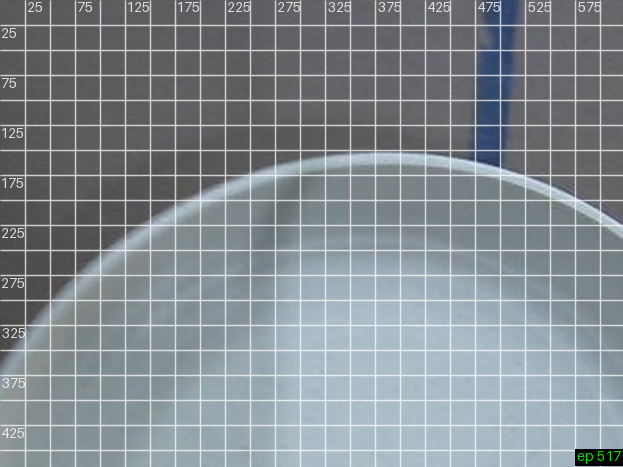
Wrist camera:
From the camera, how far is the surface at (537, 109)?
25.0 centimetres

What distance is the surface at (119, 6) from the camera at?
23.6 centimetres

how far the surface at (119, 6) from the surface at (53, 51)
2.1 centimetres

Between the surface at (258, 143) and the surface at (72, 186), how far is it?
5.2 centimetres

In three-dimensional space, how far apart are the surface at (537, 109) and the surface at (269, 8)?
8.0 centimetres

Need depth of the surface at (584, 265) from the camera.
24.0 centimetres

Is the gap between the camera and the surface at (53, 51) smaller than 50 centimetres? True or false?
True

